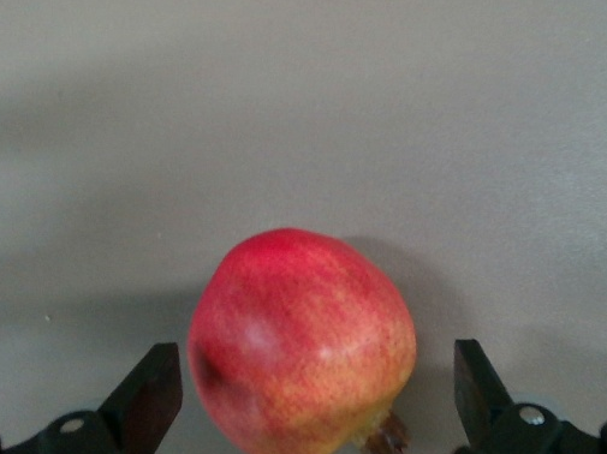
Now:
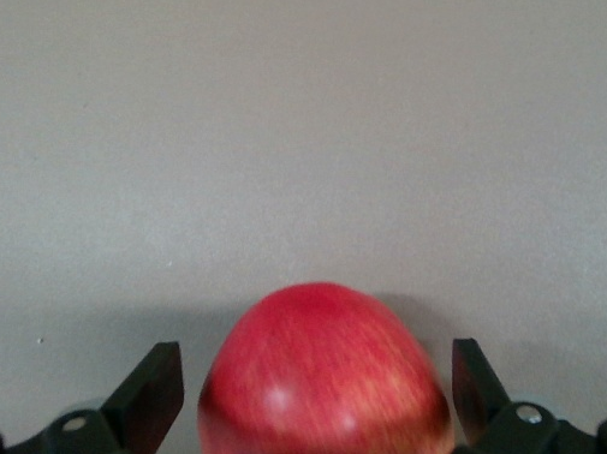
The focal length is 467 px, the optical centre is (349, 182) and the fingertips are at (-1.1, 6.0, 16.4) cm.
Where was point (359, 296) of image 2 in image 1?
[316, 235]
